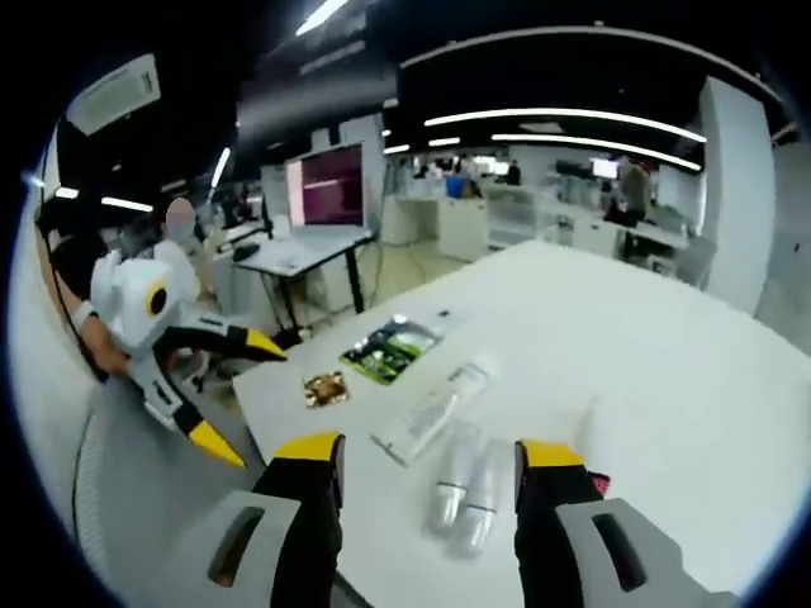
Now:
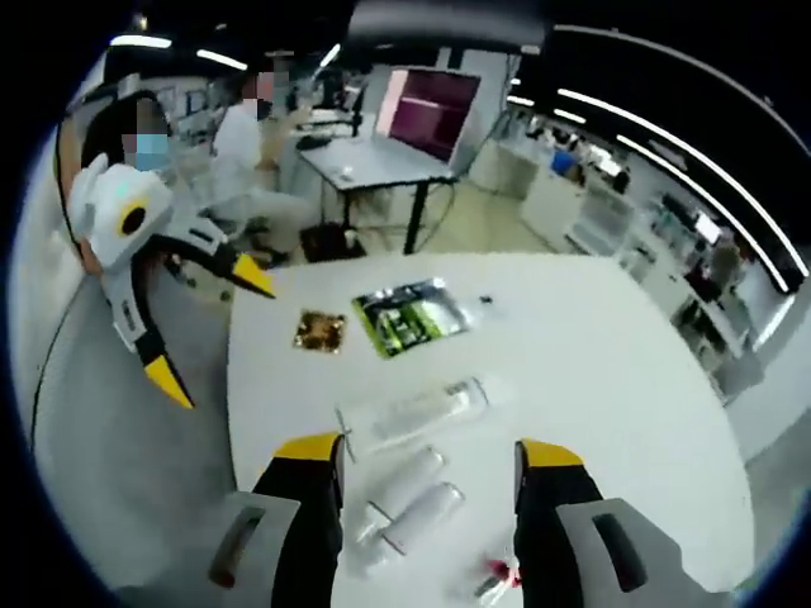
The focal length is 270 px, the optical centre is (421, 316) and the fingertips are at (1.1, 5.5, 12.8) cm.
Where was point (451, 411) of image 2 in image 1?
[462, 395]
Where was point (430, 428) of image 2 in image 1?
[452, 413]
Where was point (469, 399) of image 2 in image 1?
[471, 378]
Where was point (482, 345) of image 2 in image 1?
[459, 343]
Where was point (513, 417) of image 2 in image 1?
[515, 380]
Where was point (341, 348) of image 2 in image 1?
[348, 393]
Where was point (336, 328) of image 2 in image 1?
[337, 382]
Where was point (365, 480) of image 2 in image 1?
[423, 475]
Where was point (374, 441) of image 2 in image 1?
[413, 442]
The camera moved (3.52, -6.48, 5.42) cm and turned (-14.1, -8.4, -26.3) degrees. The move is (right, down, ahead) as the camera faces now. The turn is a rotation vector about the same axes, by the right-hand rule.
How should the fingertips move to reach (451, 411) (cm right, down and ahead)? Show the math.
In image 1: (462, 395)
Lens distortion: small
With the camera's turn undone = (462, 395) rotated by (14.1, 8.4, 26.3) degrees = (475, 348)
Parallax in y = 348 - 411 = -63 px
Pixels from centre = 348 - 316 = 32 px
Depth = (focal length × move down - pixels from centre × move ahead) / parallax = (270 × (-6.48) - 32 × 5.42) / (-63) = (-1749.6 - 173.44) / (-63) = -1923.04 / (-63) = 30.5 cm
Right of the camera ≈ 3.5 cm
Down from the camera ≈ 11.3 cm
Offset = (right, down, depth) - fingertips = (3.5, 11.3, 30.5) - (1.1, 5.5, 12.8) = (2.4, 5.8, 17.7) cm
Between the fingers? no
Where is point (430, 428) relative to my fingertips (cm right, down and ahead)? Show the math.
In image 1: (452, 413)
Lens distortion: small
With the camera's turn undone = (452, 413) rotated by (14.1, 8.4, 26.3) degrees = (459, 358)
Parallax in y = 358 - 428 = -70 px
Pixels from centre = 358 - 316 = 42 px
Depth = (focal length × move down - pixels from centre × move ahead) / parallax = (270 × (-6.48) - 42 × 5.42) / (-70) = (-1749.6 - 227.64) / (-70) = -1977.24 / (-70) = 28.2 cm
Right of the camera ≈ 0.9 cm
Down from the camera ≈ 12.5 cm
Offset = (right, down, depth) - fingertips = (0.9, 12.5, 28.2) - (1.1, 5.5, 12.8) = (-0.2, 7.0, 15.4) cm
Between the fingers? no
